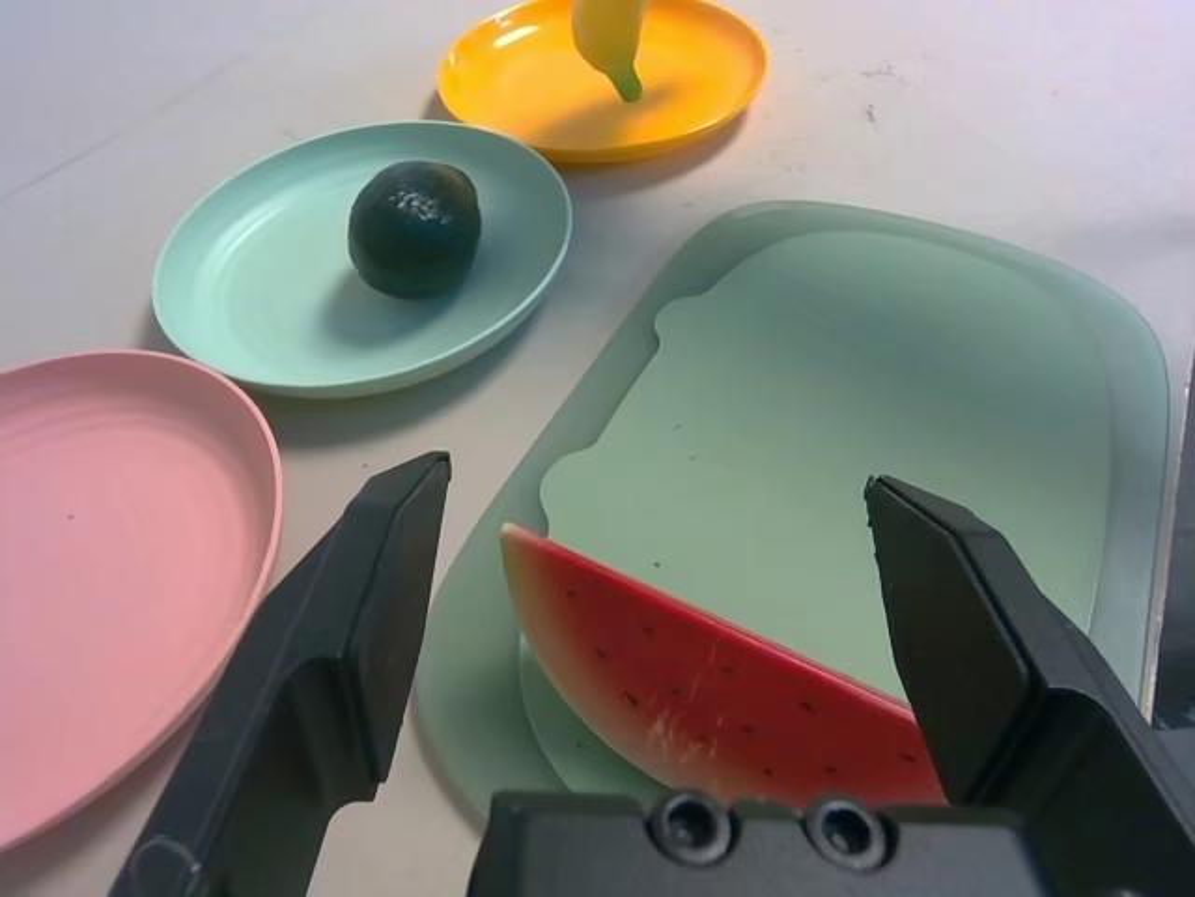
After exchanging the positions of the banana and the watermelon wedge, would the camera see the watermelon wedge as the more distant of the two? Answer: yes
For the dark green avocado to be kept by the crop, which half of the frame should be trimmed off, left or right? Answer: right
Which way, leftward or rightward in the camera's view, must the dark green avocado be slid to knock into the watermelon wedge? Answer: rightward
